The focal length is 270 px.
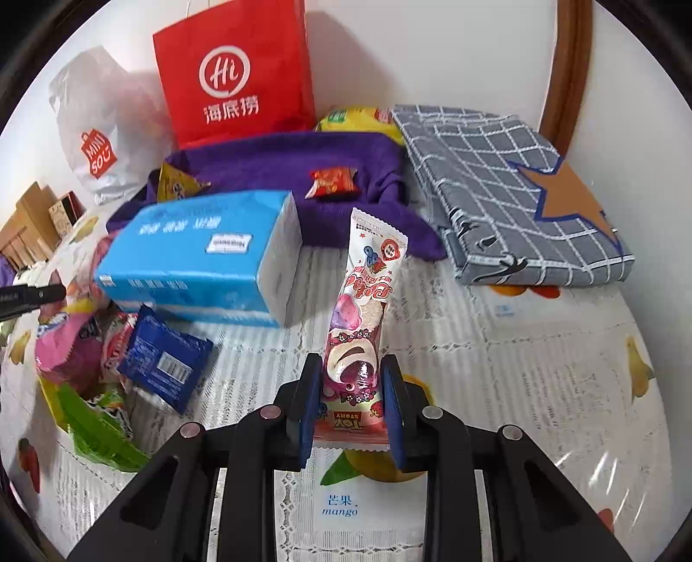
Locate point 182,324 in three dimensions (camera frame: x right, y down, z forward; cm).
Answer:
(-12.9, 2.4, 17.3)

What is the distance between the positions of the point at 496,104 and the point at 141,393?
648 mm

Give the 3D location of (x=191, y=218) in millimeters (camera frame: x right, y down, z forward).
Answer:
(-111, -52, 156)

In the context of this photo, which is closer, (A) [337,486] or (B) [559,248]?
(A) [337,486]

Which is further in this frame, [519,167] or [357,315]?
[519,167]

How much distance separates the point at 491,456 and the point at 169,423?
6.85 inches

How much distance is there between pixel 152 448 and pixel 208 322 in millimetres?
102

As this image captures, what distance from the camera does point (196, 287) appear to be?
0.14m

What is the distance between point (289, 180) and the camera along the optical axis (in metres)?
0.29

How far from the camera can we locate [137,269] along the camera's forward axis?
0.13 metres

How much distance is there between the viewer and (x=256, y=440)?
0.209ft

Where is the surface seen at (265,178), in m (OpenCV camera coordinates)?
(-0.108, -0.145, 0.302)

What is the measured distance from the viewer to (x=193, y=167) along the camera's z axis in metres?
0.34

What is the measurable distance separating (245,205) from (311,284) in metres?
0.07

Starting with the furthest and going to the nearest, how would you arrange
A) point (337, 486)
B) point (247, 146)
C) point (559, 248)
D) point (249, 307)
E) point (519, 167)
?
point (247, 146) > point (519, 167) > point (559, 248) > point (249, 307) > point (337, 486)

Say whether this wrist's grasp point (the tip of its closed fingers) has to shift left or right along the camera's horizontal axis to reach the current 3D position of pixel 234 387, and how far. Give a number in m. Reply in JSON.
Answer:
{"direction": "left", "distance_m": 0.073}

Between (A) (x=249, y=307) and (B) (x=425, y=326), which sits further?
(B) (x=425, y=326)

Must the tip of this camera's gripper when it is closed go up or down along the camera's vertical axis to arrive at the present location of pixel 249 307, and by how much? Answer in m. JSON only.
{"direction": "up", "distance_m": 0.029}

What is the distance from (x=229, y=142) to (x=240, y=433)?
413 millimetres

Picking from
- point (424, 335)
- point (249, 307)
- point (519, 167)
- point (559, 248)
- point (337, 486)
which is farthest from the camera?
point (519, 167)

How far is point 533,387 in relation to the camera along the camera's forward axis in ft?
0.46

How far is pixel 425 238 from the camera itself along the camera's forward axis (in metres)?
0.21

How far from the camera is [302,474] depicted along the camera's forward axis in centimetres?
11.4

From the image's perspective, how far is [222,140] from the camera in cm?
33.4

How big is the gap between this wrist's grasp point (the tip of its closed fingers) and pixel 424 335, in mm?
62

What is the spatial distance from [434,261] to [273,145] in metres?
0.29

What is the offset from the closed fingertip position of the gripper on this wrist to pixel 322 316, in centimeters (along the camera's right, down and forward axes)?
(-2.1, -2.1, 5.0)
